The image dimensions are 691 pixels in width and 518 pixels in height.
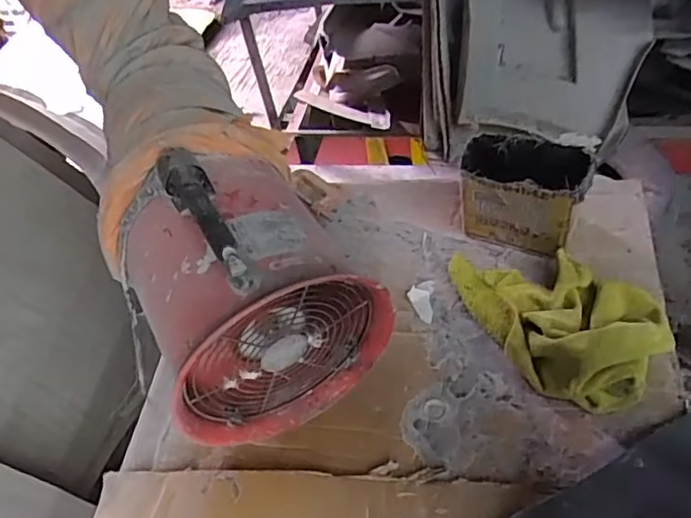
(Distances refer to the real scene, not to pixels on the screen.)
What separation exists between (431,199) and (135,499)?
2.129 ft

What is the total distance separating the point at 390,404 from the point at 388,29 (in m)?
1.587

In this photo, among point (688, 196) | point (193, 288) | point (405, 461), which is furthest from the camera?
point (688, 196)

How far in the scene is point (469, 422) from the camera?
31.01 inches

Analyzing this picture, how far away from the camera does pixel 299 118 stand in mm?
2431

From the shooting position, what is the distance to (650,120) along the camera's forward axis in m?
1.990

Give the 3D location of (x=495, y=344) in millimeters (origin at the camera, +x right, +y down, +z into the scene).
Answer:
(215, 123, 849)

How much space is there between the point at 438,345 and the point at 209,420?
34.3cm

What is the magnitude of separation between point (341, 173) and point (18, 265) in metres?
1.132

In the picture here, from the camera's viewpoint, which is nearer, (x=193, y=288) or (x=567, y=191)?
(x=193, y=288)

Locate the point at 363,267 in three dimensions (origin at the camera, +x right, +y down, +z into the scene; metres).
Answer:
(0.030, 0.014, 0.976)

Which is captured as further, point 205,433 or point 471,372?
point 471,372

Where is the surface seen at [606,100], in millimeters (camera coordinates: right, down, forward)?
(662, -402, 1511)

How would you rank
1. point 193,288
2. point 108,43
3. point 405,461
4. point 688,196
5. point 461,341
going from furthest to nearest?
point 688,196
point 108,43
point 461,341
point 405,461
point 193,288

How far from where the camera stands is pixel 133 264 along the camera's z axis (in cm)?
74.4

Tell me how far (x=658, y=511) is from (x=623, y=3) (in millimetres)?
1078

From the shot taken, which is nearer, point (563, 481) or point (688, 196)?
point (563, 481)

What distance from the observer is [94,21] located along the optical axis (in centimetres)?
112.5

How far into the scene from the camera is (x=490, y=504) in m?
0.706

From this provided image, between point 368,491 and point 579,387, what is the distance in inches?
11.69

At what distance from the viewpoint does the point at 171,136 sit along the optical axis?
2.496ft

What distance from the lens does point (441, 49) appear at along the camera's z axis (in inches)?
60.47

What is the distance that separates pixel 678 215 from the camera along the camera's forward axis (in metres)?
1.720
